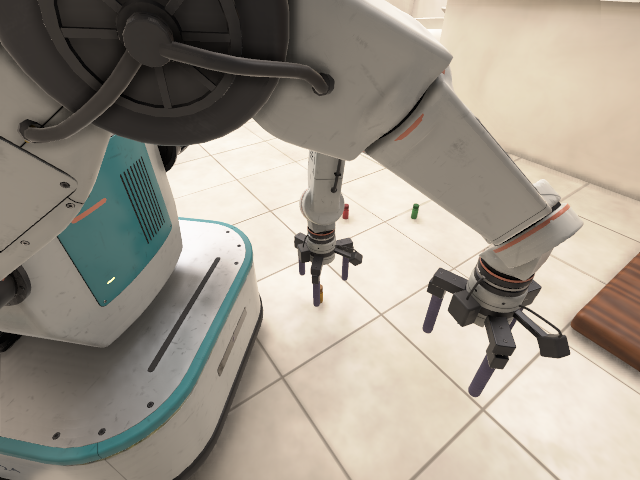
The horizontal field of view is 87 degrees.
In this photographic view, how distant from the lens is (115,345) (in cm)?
51.9

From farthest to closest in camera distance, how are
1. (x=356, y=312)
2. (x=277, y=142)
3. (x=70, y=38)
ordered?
(x=277, y=142) → (x=356, y=312) → (x=70, y=38)

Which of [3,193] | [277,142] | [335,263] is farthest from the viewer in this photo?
[277,142]

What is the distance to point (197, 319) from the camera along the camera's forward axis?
1.828 feet

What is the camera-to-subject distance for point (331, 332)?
0.844m

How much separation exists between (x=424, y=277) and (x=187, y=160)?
1.224 m

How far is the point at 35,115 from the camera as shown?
14.6 centimetres

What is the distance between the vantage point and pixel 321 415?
687mm

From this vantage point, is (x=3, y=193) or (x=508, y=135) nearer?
(x=3, y=193)

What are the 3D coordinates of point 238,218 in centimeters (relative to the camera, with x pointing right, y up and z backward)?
(-29.7, 7.8, -123.2)

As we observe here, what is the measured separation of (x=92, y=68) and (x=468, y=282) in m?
0.449

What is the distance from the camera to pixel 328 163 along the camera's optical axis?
0.630 meters

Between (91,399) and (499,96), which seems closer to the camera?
(91,399)

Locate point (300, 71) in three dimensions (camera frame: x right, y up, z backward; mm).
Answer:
(-9, 73, -147)

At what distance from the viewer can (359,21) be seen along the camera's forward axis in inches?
5.93

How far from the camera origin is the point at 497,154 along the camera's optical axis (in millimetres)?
232

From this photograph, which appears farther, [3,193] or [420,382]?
[420,382]

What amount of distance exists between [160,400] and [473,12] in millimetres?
1913

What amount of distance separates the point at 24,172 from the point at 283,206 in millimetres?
1134

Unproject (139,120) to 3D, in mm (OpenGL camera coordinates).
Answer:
(-78, 51, -145)

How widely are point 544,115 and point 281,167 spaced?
1.177 m

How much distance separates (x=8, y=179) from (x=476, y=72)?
1.909 metres

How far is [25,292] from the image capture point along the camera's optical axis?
34.8 centimetres
